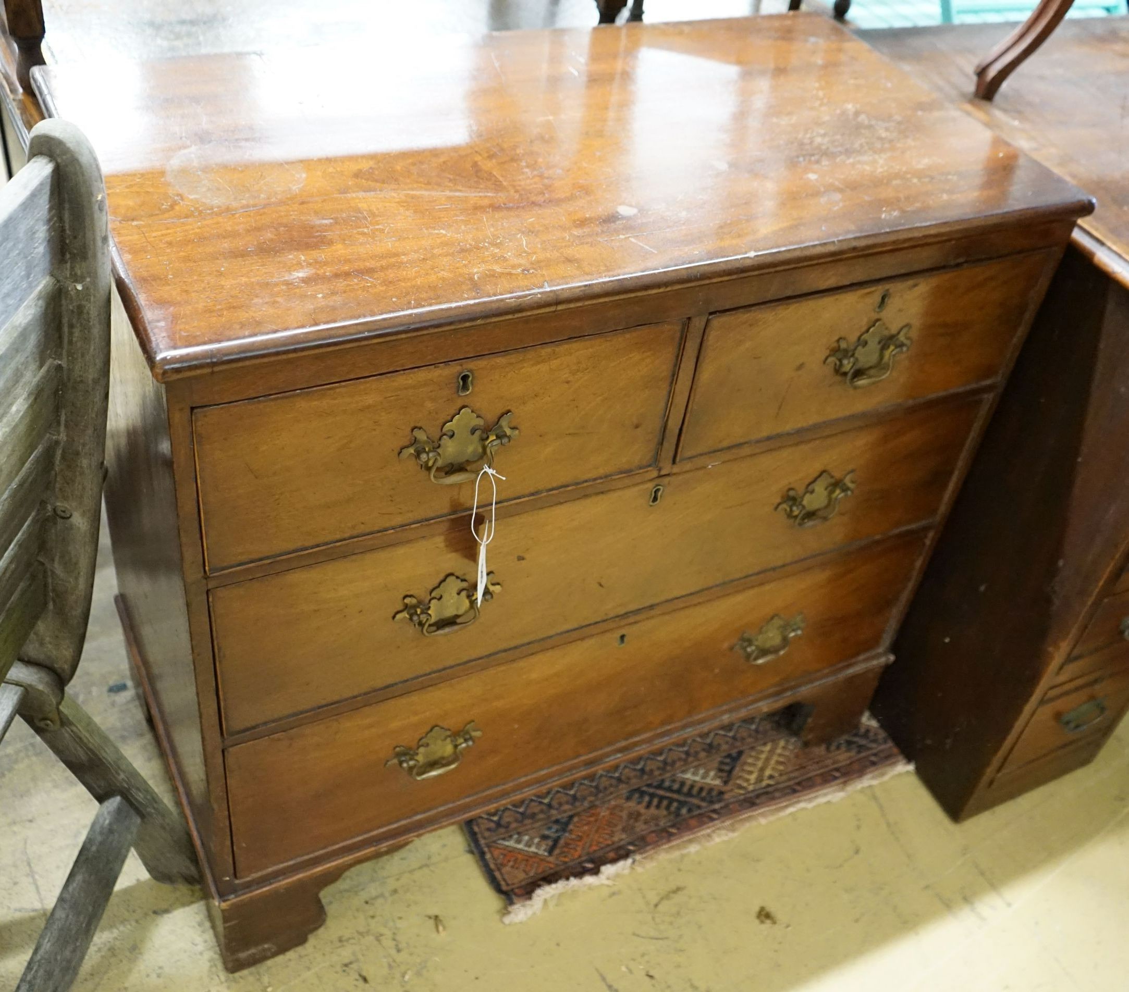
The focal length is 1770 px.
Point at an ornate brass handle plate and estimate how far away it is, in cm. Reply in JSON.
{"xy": [458, 446], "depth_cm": 149.1}
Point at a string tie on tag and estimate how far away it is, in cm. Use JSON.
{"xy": [485, 527], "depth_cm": 157.7}
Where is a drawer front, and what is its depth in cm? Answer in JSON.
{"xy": [567, 565], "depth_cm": 166.9}
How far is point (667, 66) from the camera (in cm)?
176.5
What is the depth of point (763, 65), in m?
1.797
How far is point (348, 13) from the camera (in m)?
2.003
